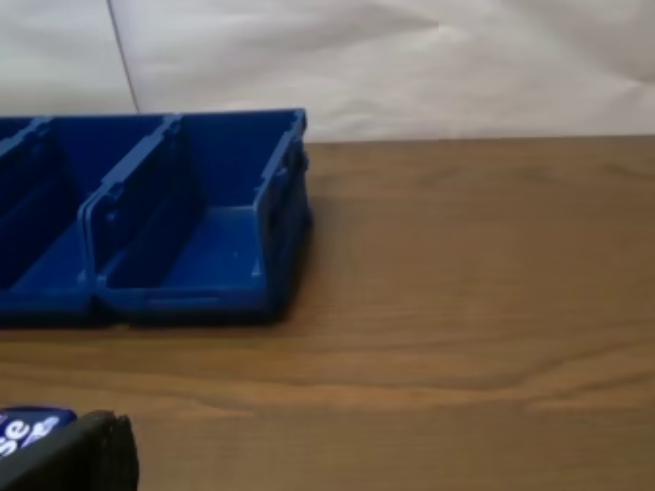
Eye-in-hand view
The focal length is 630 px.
Q1. Which object, the surface at (x=516, y=215) or the surface at (x=601, y=461), has more distance to the camera? Return JSON.
A1. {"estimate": "surface at (x=516, y=215)"}

Q2. What's the range from the camera to the surface at (x=219, y=178) in cm? Return JSON.
A2. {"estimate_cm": 50.5}

Q3. distance from the surface at (x=219, y=178) to the surface at (x=33, y=29) in cm? Return JSON.
A3. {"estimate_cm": 25.8}

